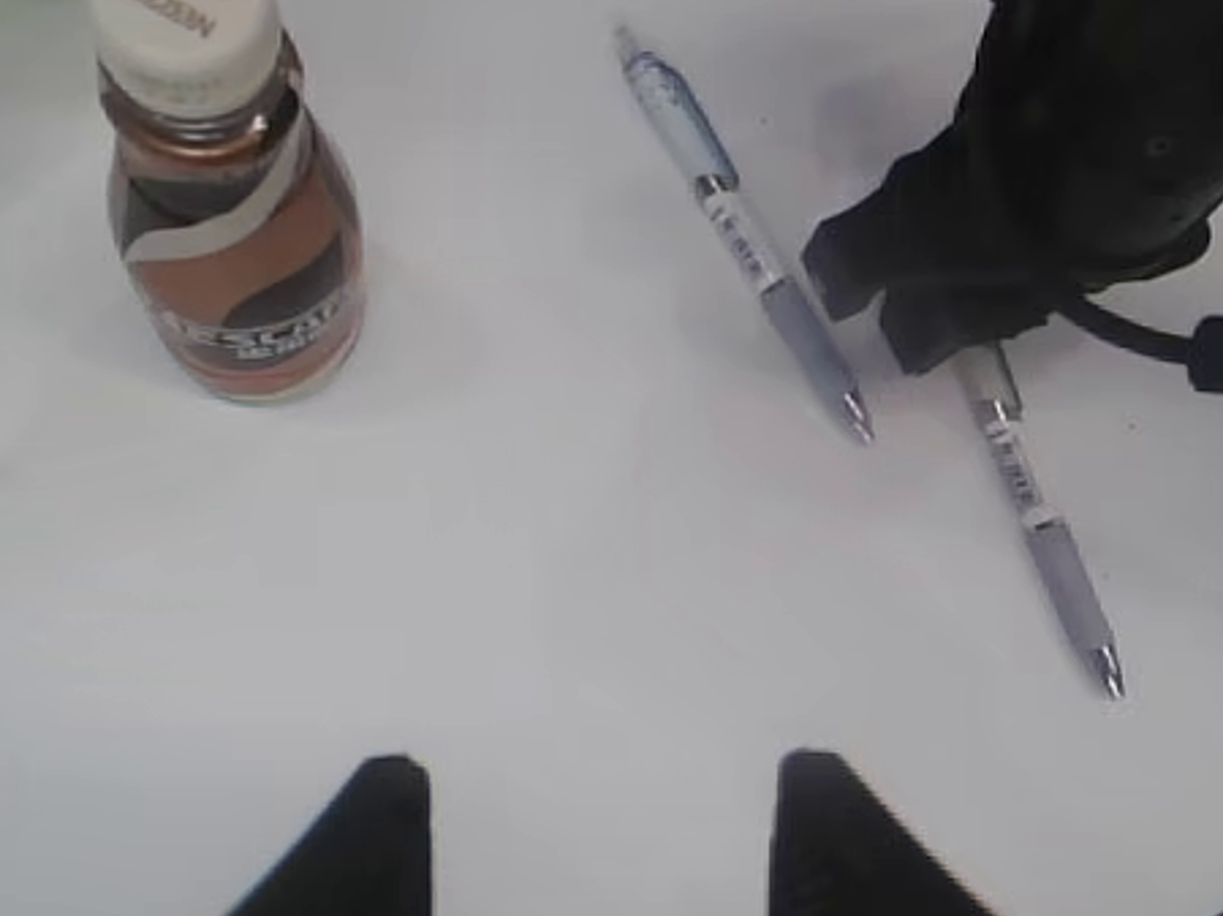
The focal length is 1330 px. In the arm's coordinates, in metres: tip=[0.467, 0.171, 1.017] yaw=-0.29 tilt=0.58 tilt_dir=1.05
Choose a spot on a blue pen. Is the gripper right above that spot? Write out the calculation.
Blue pen: pixel (678, 120)
Where the gripper would land: (452, 794)
Error right in the picture ≈ 0.064 m
Error up in the picture ≈ 0.205 m
Picture right, in the arm's axes = (cos(yaw), sin(yaw)) = (cos(-0.29), sin(-0.29)) = (0.958, -0.286)
Picture up, in the arm's axes = (-sin(yaw), cos(yaw)) = (0.286, 0.958)
Move = error right × picture right + error up × picture up = 0.064 × (0.958, -0.286) + 0.205 × (0.286, 0.958) = (0.120, 0.178) m
New position = tip + move = (0.467, 0.171) + (0.120, 0.178) = (0.587, 0.349) m
Distance to move = √(0.120² + 0.178²) = 0.215 m
Lined up (within 0.02 m)? 0.215 ≥ 0.02, so no
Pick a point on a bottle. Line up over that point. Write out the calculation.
Bottle: pixel (232, 202)
Where the gripper would land: (452, 794)
Error right in the picture ≈ -0.054 m
Error up in the picture ≈ 0.122 m
Picture right, in the arm's axes = (cos(yaw), sin(yaw)) = (cos(-0.29), sin(-0.29)) = (0.958, -0.286)
Picture up, in the arm's axes = (-sin(yaw), cos(yaw)) = (0.286, 0.958)
Move = error right × picture right + error up × picture up = -0.054 × (0.958, -0.286) + 0.122 × (0.286, 0.958) = (-0.017, 0.132) m
New position = tip + move = (0.467, 0.171) + (-0.017, 0.132) = (0.450, 0.303) m
Distance to move = √((-0.017)² + 0.132²) = 0.133 m
Lined up before the move (within 0.02 m)? 0.133 ≥ 0.02, so no
